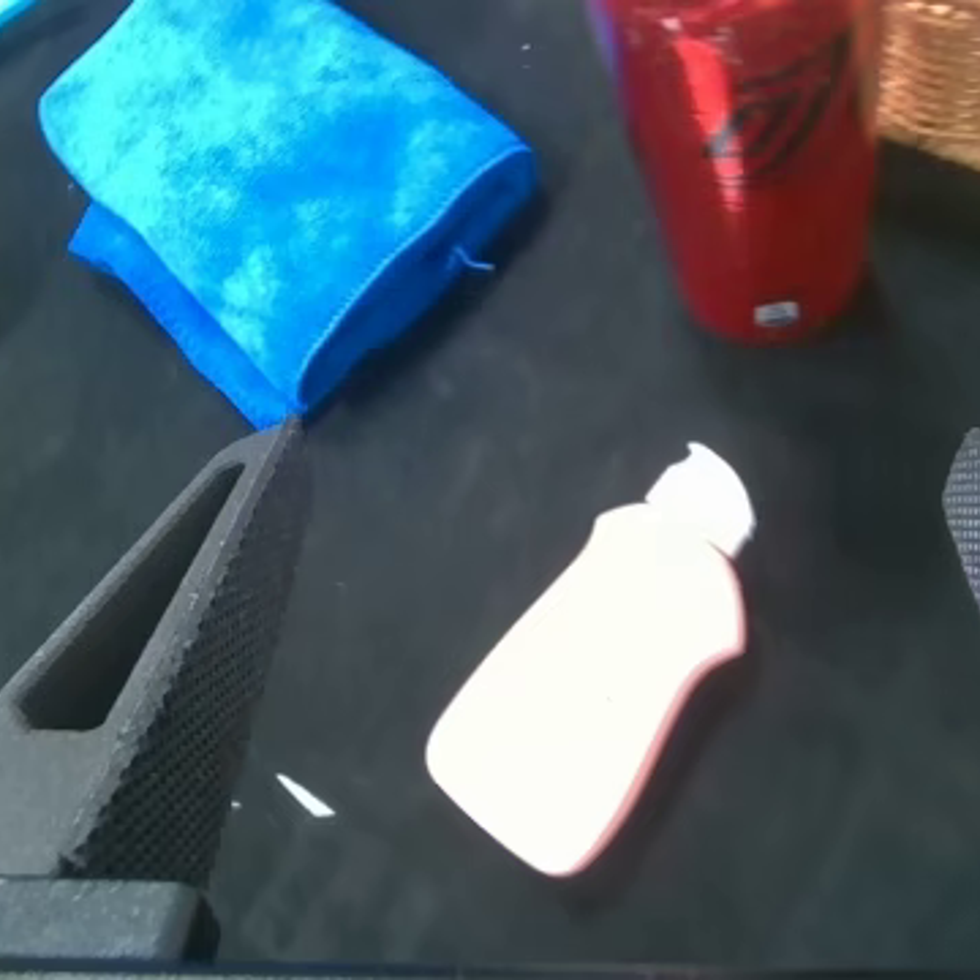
How long is the pink bottle at [597, 692] at its longest point?
11.2 centimetres
How far should the jaws open to grab the pink bottle at [597, 692]?
4.7 centimetres
distance camera the pink bottle at [597, 692]
22.9 centimetres
